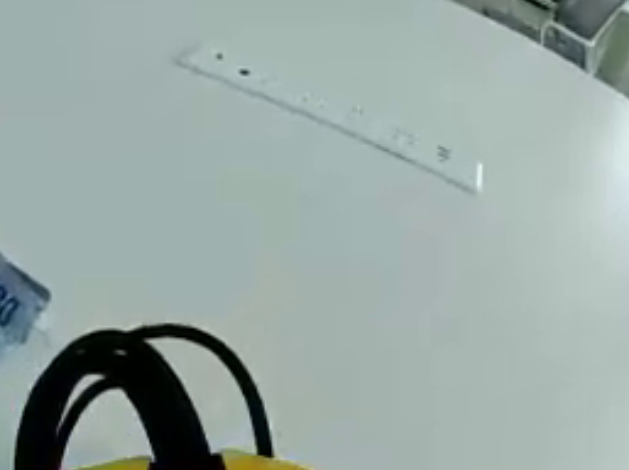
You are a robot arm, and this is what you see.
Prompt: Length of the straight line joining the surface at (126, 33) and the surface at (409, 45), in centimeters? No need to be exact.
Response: Best guess: 37 cm.

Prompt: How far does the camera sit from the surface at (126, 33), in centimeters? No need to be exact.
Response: It's roughly 46 cm from the lens.

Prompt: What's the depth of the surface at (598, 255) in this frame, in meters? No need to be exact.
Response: I'd say 0.45 m.

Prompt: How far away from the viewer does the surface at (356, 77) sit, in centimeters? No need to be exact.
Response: Approximately 52 cm.

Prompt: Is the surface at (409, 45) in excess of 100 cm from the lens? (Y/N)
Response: N.

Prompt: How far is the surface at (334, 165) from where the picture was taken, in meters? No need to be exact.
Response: Around 0.40 m.

